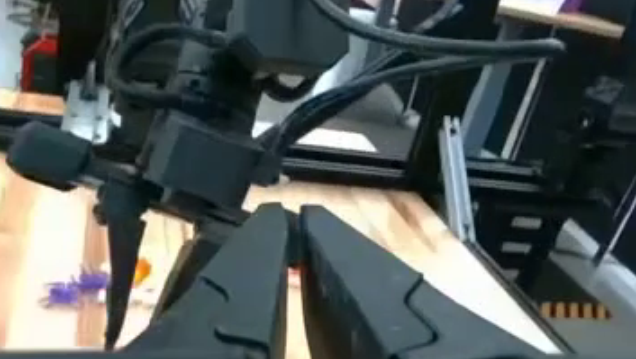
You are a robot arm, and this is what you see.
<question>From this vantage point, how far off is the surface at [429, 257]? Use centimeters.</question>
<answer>Roughly 63.2 centimetres.</answer>
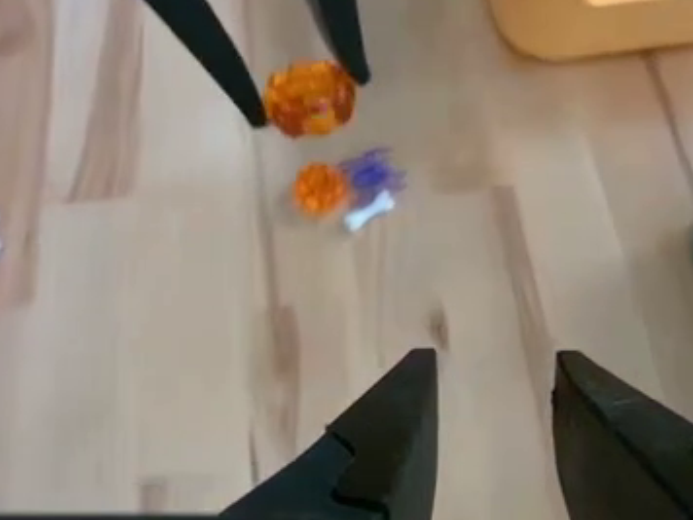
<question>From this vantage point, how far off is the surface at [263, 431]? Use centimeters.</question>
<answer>Roughly 26.2 centimetres.</answer>
